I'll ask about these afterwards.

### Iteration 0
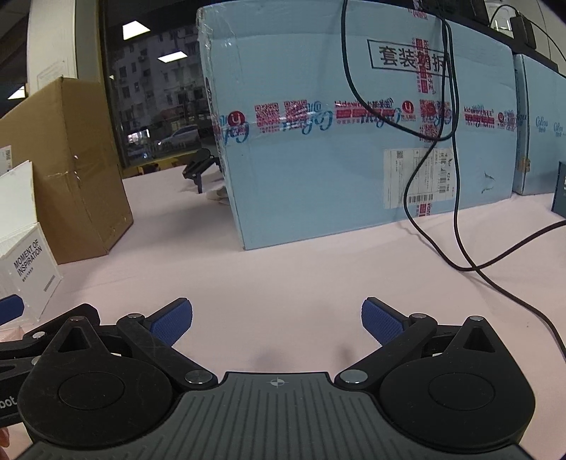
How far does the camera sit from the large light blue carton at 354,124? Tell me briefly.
Estimated at 26.0cm.


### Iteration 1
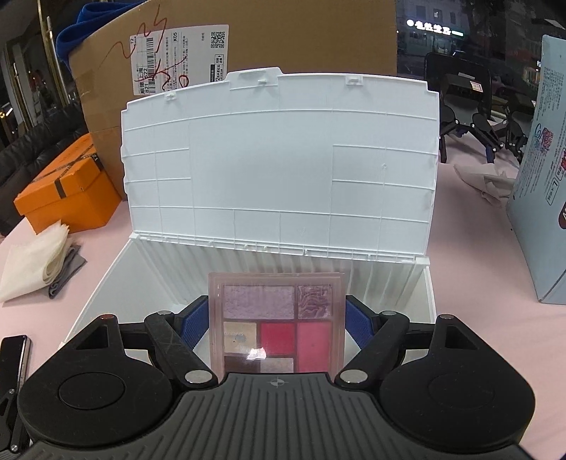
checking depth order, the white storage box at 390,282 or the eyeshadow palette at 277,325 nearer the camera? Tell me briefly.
It's the eyeshadow palette.

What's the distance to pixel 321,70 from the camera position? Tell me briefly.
About 17.5cm.

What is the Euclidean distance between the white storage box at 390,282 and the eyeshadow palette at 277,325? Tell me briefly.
Looks like 8.1cm.

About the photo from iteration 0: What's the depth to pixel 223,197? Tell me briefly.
Approximately 47.7cm.

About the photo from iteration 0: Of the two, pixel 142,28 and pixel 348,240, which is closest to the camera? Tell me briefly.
Pixel 348,240, by the look of it.

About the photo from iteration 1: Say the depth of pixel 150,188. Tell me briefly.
About 17.1cm.

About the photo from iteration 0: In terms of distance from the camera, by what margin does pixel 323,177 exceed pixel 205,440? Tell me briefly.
Estimated 24.4cm.

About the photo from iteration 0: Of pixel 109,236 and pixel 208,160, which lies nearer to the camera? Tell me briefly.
Pixel 109,236, by the look of it.

